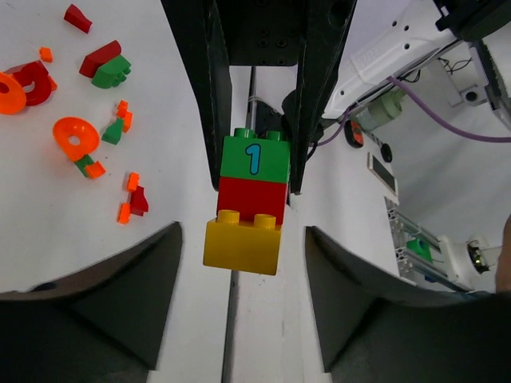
x, y, z in centimetres of the orange disc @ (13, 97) relative to the camera (x right, y down, z forward)?
Answer: -25.2, -10.0, 32.3
